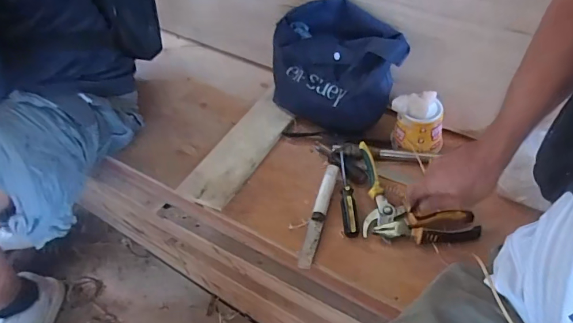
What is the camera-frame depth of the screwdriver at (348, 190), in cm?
68.0
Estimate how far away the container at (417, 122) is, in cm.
72.8
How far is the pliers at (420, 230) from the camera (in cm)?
62.8
